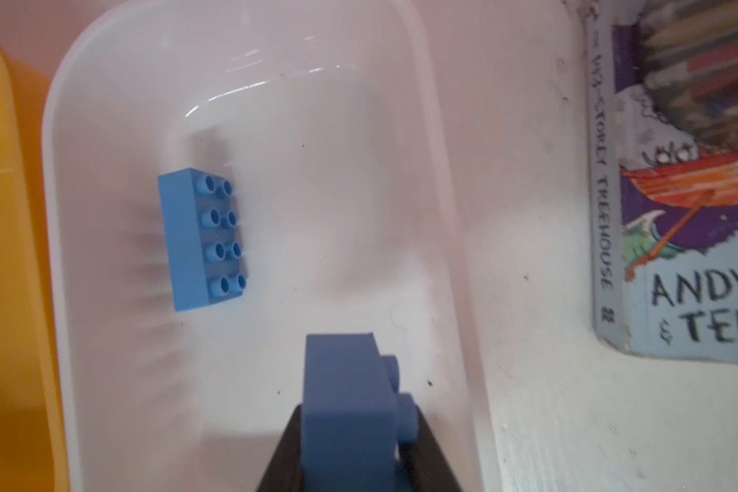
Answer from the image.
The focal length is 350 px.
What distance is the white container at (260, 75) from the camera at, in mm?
Roughly 190 millimeters.
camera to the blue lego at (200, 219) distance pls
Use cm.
Roughly 17.2 centimeters.
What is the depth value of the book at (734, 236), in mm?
Roughly 136 millimeters.
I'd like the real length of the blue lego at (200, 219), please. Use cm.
Roughly 6.2 centimeters.
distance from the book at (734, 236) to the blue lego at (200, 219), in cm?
Roughly 22.4 centimeters.
